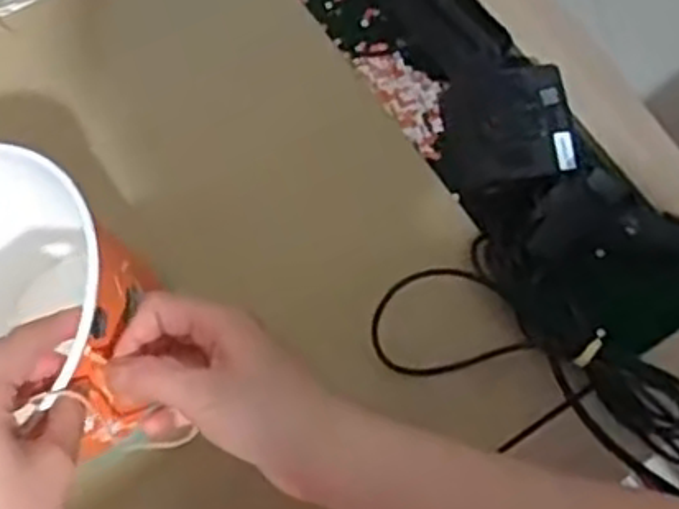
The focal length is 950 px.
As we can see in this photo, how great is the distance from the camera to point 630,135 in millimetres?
690

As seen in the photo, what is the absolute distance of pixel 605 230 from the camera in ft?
2.12

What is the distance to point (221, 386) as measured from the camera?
0.41 metres

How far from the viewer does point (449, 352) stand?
0.63 metres

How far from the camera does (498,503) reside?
398 mm

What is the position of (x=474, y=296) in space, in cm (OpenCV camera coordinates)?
(8.1, 2.4, 63.0)

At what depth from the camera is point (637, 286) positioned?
645mm

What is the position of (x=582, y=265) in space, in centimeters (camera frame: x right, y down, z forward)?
(14.9, 0.4, 64.2)

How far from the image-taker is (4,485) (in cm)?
36.3

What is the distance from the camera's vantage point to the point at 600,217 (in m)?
0.64

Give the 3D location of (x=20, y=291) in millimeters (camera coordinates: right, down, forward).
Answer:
(-209, 24, 599)

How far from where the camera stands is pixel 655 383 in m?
0.61
